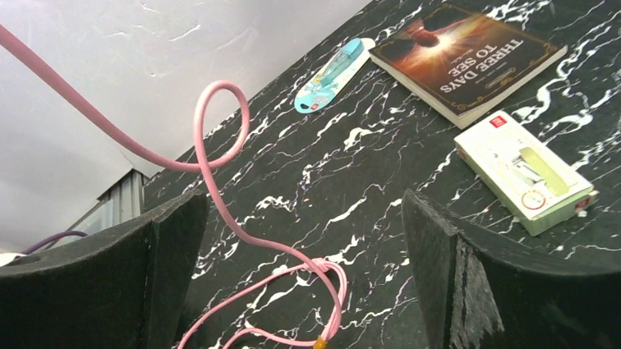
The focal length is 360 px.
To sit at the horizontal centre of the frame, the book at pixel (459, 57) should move left.
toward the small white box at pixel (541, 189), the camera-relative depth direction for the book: closer
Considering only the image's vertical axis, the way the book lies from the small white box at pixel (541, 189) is up.
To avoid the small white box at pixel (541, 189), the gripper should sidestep left.
